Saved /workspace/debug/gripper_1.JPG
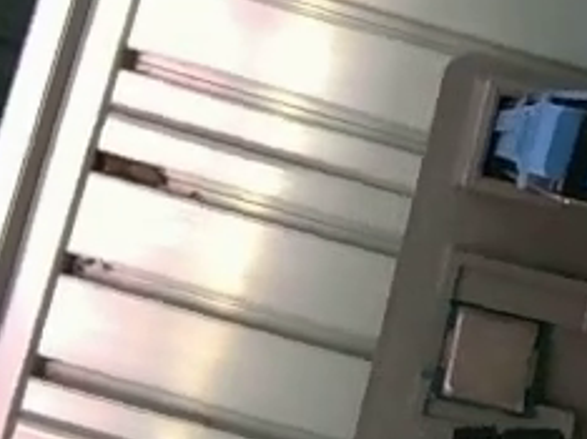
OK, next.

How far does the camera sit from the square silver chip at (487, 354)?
~0.357 m

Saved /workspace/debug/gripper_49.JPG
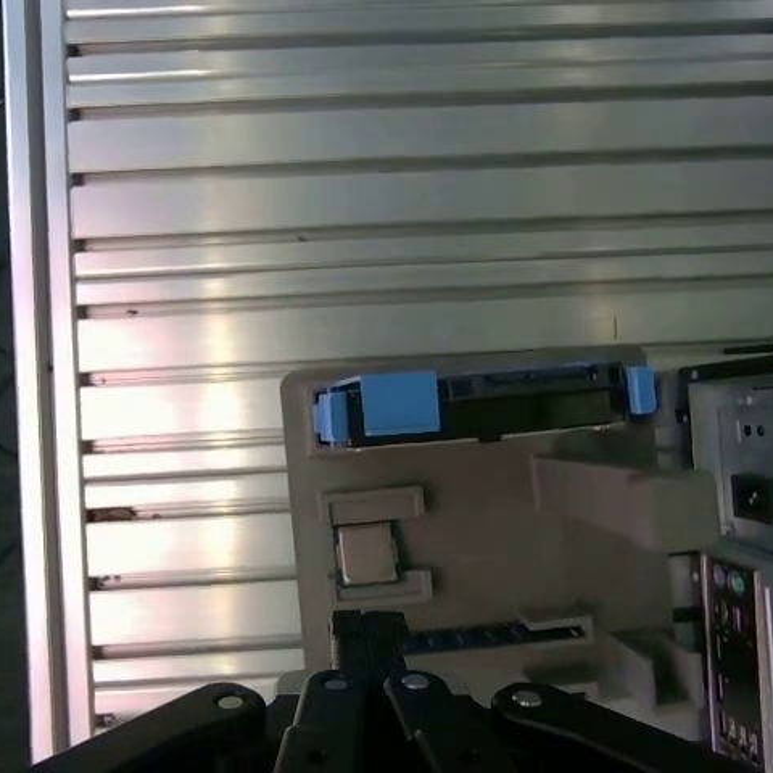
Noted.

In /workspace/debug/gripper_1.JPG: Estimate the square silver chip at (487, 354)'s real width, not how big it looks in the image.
~0.033 m

